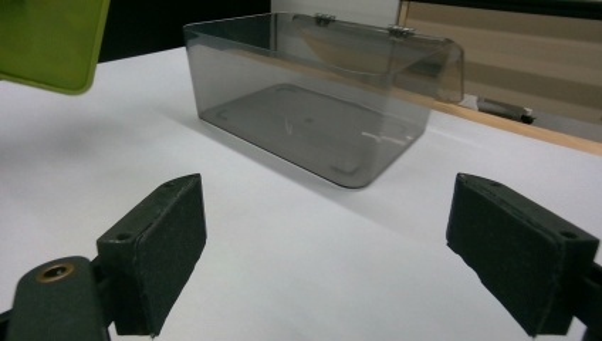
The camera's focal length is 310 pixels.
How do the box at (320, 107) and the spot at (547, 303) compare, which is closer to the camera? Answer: the spot at (547, 303)
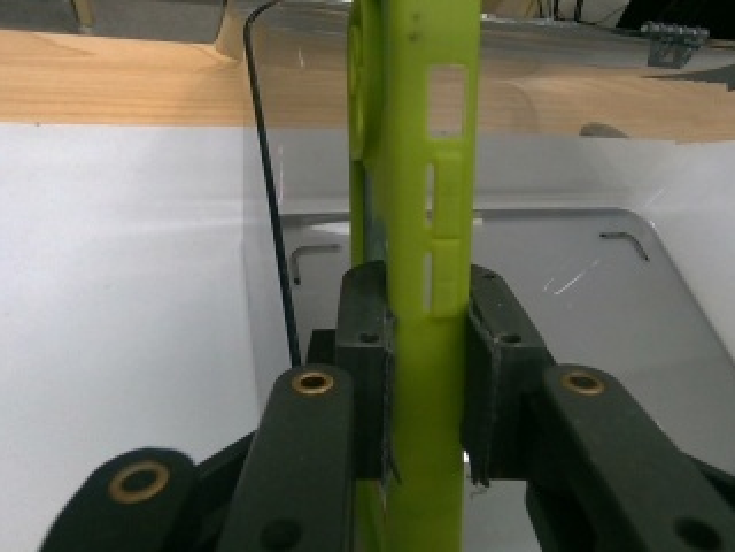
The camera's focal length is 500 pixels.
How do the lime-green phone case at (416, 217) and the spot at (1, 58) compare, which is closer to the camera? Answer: the lime-green phone case at (416, 217)
